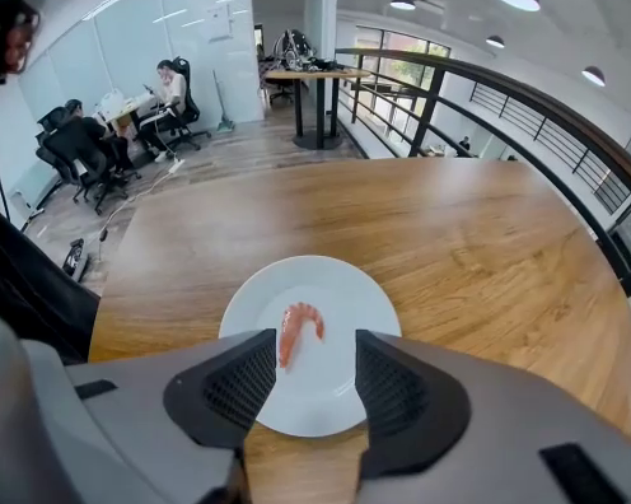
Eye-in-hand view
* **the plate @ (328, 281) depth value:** 7 inches.
